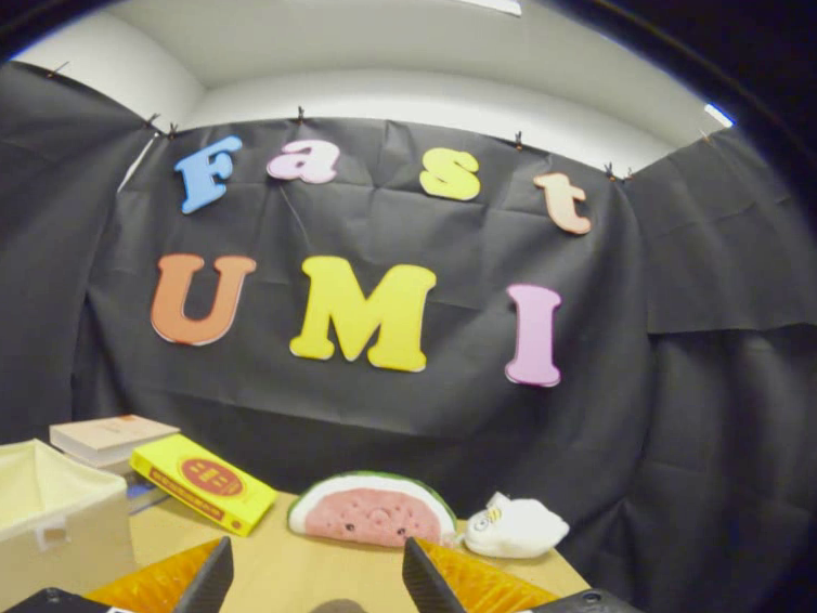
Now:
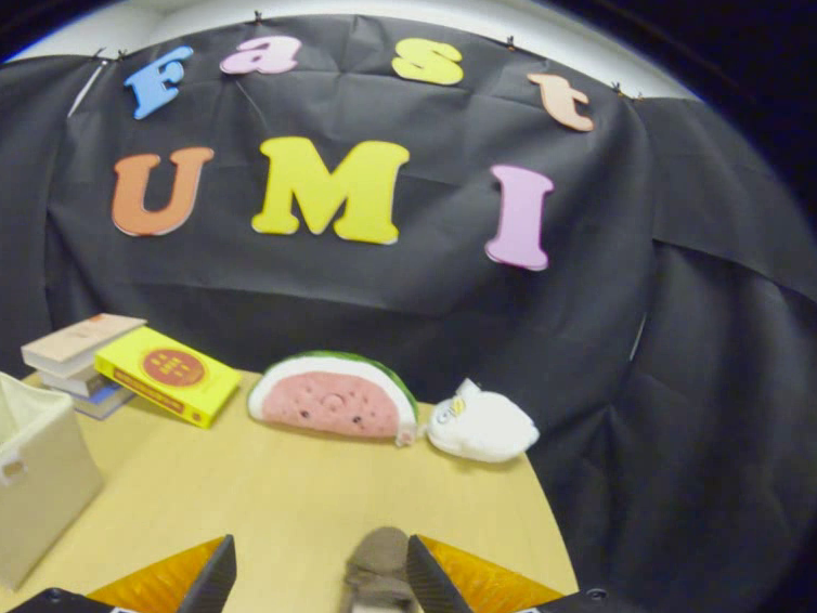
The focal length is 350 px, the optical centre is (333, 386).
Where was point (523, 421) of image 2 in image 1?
[554, 519]
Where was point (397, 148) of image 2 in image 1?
[425, 273]
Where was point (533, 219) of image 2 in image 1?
[545, 336]
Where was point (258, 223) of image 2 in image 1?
[296, 346]
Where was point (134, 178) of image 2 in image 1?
[177, 279]
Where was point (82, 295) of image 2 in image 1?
[109, 394]
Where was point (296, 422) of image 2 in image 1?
[340, 535]
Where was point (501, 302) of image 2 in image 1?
[520, 421]
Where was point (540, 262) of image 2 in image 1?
[553, 378]
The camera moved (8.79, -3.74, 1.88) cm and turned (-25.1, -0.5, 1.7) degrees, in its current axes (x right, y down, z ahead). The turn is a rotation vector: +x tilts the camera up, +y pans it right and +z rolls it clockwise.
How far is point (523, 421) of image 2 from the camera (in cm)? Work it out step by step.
In image 1: (554, 519)
Lens distortion: too large to triangulate
Depth ≈ 54.9 cm
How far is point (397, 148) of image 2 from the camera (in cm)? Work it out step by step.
In image 1: (425, 273)
Lens distortion: too large to triangulate
Depth ≈ 62.5 cm
